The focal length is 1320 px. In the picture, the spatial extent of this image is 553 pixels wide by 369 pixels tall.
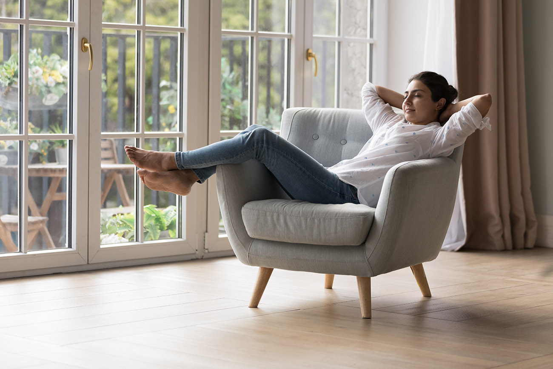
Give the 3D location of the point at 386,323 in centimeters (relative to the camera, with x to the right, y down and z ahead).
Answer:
(37, 47, 449)

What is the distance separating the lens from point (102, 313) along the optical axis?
4.63 metres

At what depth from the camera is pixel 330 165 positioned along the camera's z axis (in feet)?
18.2

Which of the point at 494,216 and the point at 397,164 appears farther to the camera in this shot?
the point at 494,216

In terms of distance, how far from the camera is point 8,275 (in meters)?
5.84

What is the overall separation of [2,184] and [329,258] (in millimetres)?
1949

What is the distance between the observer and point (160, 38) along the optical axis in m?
6.70

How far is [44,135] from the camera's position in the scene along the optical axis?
6009 mm

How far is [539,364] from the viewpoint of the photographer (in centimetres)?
366

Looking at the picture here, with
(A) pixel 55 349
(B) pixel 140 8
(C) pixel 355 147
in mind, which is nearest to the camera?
(A) pixel 55 349

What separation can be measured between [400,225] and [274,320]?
54cm

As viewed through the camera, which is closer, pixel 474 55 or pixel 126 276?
pixel 126 276

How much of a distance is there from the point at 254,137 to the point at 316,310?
2.22ft

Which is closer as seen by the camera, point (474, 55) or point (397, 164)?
point (397, 164)

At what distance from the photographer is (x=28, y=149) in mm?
5962

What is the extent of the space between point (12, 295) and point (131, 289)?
0.53 metres

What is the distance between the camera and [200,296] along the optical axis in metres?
5.23

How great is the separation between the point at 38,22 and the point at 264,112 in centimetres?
187

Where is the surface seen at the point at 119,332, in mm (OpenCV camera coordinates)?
(-498, 467, 4172)

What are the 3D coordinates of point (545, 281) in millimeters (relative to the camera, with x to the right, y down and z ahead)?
(1227, 442, 5998)

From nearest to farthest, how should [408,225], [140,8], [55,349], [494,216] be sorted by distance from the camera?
[55,349], [408,225], [140,8], [494,216]

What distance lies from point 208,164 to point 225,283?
110 centimetres

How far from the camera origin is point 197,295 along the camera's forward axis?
5252 mm
